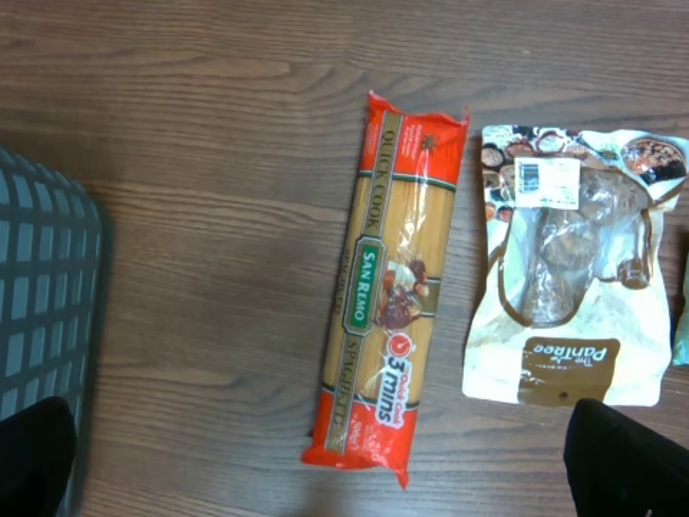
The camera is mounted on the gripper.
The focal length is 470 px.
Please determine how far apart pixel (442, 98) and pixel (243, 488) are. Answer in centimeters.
about 39.0 cm
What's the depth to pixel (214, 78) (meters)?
about 0.413 m
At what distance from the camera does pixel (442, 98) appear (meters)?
about 0.406 m
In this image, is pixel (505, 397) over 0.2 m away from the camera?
yes
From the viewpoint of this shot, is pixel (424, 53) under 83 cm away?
yes
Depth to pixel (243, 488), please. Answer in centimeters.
about 41.8 cm
